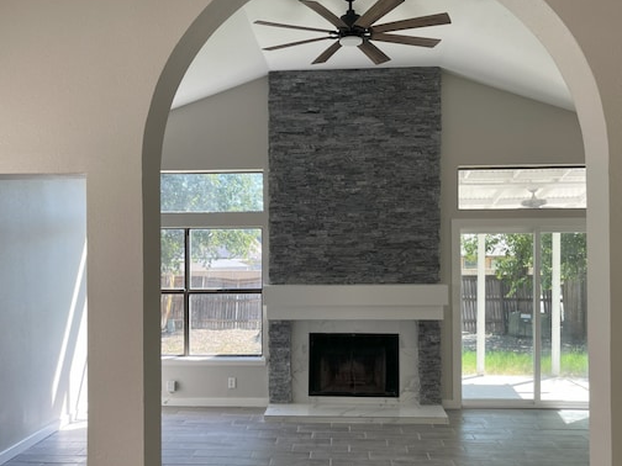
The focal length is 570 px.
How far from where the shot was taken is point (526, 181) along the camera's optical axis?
631cm

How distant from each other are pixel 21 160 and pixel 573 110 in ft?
18.5

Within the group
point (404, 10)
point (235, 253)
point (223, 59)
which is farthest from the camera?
point (235, 253)

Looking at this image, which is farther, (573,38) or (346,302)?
(346,302)

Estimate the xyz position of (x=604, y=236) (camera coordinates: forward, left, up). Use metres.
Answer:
(2.17, -1.10, -0.01)

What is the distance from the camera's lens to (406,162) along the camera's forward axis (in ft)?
20.5

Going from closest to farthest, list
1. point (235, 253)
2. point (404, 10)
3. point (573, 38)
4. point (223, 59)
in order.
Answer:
point (573, 38)
point (404, 10)
point (223, 59)
point (235, 253)

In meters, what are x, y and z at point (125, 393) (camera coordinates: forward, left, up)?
(2.09, 0.68, -0.59)

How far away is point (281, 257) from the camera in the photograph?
6242 millimetres

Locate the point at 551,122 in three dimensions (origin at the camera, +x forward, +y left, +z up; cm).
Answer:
(620, -256, 117)

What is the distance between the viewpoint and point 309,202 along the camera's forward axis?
20.5 ft

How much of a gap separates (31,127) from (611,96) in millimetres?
2141

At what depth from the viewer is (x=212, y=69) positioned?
5624 mm

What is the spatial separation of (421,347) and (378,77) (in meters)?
2.96

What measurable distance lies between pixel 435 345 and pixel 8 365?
4089mm

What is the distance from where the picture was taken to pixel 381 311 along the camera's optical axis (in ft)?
19.9

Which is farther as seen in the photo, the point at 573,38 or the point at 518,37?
the point at 518,37

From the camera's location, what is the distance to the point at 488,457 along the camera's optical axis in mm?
4604

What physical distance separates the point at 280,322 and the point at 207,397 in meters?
1.19

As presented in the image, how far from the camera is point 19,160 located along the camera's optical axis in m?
2.15

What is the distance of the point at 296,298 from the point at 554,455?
9.19ft

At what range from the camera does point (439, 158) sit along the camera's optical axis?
6263 mm
